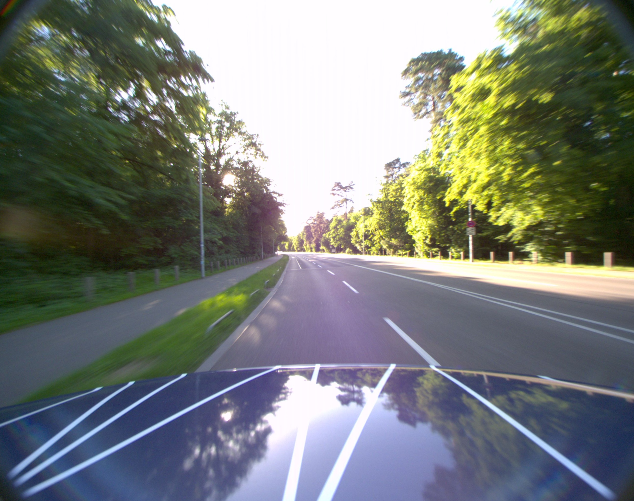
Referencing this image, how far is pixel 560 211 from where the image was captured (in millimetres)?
12815

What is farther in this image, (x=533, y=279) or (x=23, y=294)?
(x=533, y=279)

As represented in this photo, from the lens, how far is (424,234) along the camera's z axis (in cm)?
2603

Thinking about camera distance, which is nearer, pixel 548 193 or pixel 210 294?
pixel 210 294

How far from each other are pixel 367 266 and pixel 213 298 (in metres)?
14.4

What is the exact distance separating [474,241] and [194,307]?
23.6m

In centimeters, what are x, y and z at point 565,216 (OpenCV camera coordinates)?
(1322, -194, 1188)

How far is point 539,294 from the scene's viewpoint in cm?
696

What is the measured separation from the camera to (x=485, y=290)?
807cm

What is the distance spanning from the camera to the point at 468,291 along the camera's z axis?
7.91 meters

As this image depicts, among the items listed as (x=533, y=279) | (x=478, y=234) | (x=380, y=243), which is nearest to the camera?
(x=533, y=279)

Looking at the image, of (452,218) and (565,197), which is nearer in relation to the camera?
(565,197)

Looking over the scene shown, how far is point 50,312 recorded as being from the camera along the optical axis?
624 cm

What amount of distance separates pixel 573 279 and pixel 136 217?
23472 mm

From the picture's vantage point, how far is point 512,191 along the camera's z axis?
12.3 metres

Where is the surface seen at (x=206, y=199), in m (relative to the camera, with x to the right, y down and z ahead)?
(-8.90, -4.23, 17.67)

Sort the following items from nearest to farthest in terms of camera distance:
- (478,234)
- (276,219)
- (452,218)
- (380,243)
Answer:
(478,234) → (452,218) → (276,219) → (380,243)

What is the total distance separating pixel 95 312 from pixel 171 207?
1005 centimetres

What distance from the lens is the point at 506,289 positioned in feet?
26.1

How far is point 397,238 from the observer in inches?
1518

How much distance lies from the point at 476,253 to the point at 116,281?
27.0 metres

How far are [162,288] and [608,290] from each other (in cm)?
1680

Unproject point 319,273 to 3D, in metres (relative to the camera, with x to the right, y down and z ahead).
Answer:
(0.07, 1.49, 16.56)
